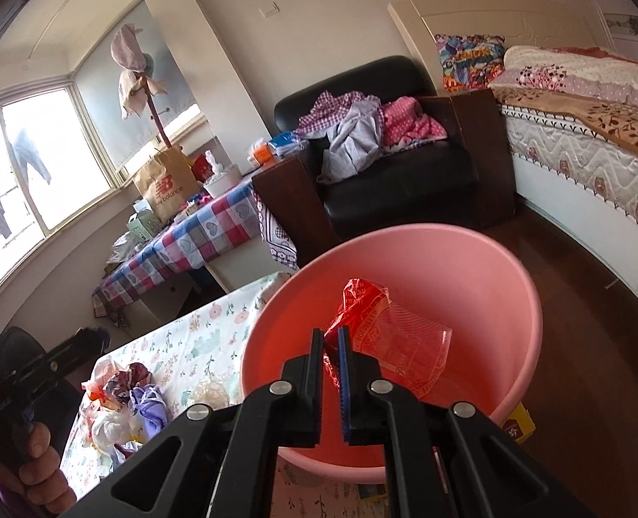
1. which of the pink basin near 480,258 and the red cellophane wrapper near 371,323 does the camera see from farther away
pink basin
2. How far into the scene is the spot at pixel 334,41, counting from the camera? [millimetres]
1119
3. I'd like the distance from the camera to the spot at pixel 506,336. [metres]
0.154
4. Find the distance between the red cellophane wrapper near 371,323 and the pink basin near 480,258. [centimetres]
11.9
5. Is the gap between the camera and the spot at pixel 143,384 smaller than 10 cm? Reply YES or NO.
NO
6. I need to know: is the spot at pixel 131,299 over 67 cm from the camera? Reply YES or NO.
YES
